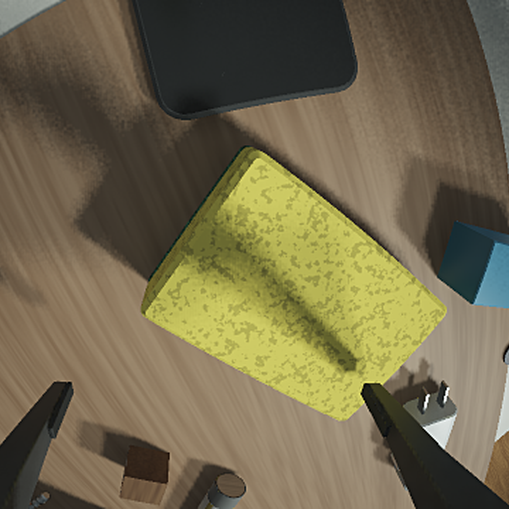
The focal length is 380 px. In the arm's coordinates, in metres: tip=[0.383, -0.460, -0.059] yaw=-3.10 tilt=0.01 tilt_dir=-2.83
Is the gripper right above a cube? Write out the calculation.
Cube: pixel (144, 475)
Where the gripper would land: (216, 343)
Offset right in the picture: about -0.033 m
Offset up in the picture: about -0.070 m
Picture right, in the arm's axes = (cos(yaw), sin(yaw)) = (cos(-3.10), sin(-3.10)) = (-0.999, -0.042)
Picture up, in the arm's axes = (-sin(yaw), cos(yaw)) = (0.042, -0.999)
Move = offset right * picture right + offset up * picture up = -0.033 * (-0.999, -0.042) + (-0.070) * (0.042, -0.999) = (0.030, 0.071) m
Goal = tip + move = (0.383, -0.460) + (0.030, 0.071) = (0.413, -0.389) m
Length of the move = sqrt(0.030^2 + 0.071^2) = 0.077 m
Lined up (within 0.02 m)? 0.077 >= 0.02, so no
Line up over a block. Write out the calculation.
Block: pixel (492, 267)
Where the gripper would land: (216, 343)
Offset right in the picture: about 0.106 m
Offset up in the picture: about 0.047 m
Picture right, in the arm's axes = (cos(yaw), sin(yaw)) = (cos(-3.10), sin(-3.10)) = (-0.999, -0.042)
Picture up, in the arm's axes = (-sin(yaw), cos(yaw)) = (0.042, -0.999)
Move = offset right * picture right + offset up * picture up = 0.106 * (-0.999, -0.042) + 0.047 * (0.042, -0.999) = (-0.104, -0.051) m
Goal = tip + move = (0.383, -0.460) + (-0.104, -0.051) = (0.279, -0.511) m
Length of the move = sqrt((-0.104)^2 + (-0.051)^2) = 0.116 m
Already lined up (within 0.02 m)? 0.116 >= 0.02, so no
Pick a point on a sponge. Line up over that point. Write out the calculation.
Sponge: pixel (289, 290)
Where the gripper would land: (216, 343)
Offset right in the picture: about 0.022 m
Offset up in the picture: about 0.038 m
Picture right, in the arm's axes = (cos(yaw), sin(yaw)) = (cos(-3.10), sin(-3.10)) = (-0.999, -0.042)
Picture up, in the arm's axes = (-sin(yaw), cos(yaw)) = (0.042, -0.999)
Move = offset right * picture right + offset up * picture up = 0.022 * (-0.999, -0.042) + 0.038 * (0.042, -0.999) = (-0.020, -0.039) m
Goal = tip + move = (0.383, -0.460) + (-0.020, -0.039) = (0.363, -0.499) m
Length of the move = sqrt((-0.020)^2 + (-0.039)^2) = 0.044 m
Already lined up (within 0.02 m)? 0.044 >= 0.02, so no
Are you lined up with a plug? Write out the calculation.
Plug: pixel (433, 413)
Where the gripper would land: (216, 343)
Offset right in the picture: about 0.116 m
Offset up in the picture: about -0.041 m
Picture right, in the arm's axes = (cos(yaw), sin(yaw)) = (cos(-3.10), sin(-3.10)) = (-0.999, -0.042)
Picture up, in the arm's axes = (-sin(yaw), cos(yaw)) = (0.042, -0.999)
Move = offset right * picture right + offset up * picture up = 0.116 * (-0.999, -0.042) + (-0.041) * (0.042, -0.999) = (-0.118, 0.036) m
Goal = tip + move = (0.383, -0.460) + (-0.118, 0.036) = (0.265, -0.424) m
Length of the move = sqrt((-0.118)^2 + 0.036^2) = 0.123 m
Lined up (within 0.02 m)? 0.123 >= 0.02, so no
